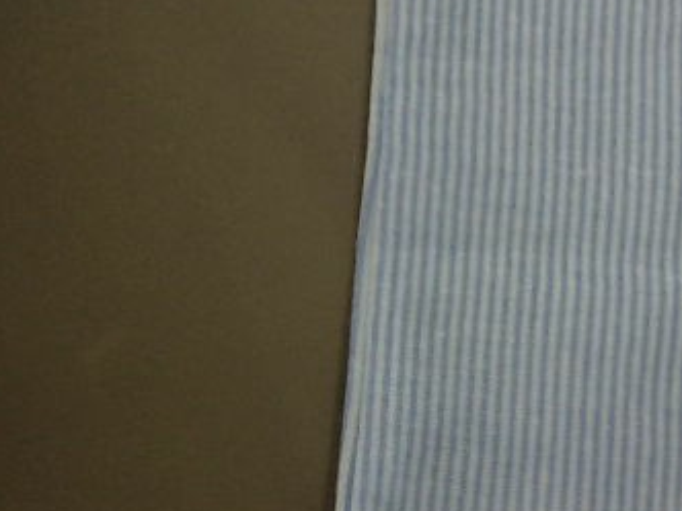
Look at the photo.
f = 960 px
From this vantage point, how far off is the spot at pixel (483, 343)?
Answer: About 16.8 cm.
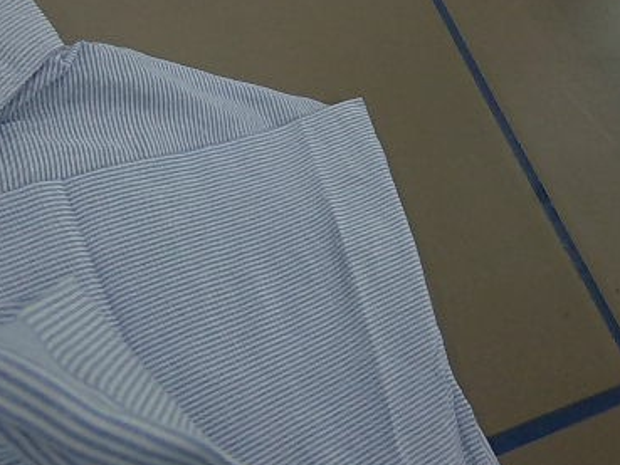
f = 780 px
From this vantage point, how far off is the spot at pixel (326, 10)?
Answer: About 50.9 cm.
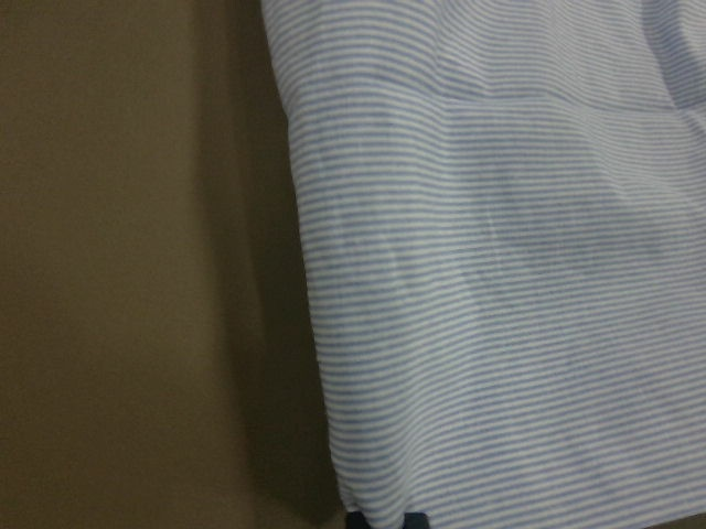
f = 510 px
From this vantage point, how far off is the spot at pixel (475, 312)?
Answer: About 17.2 cm.
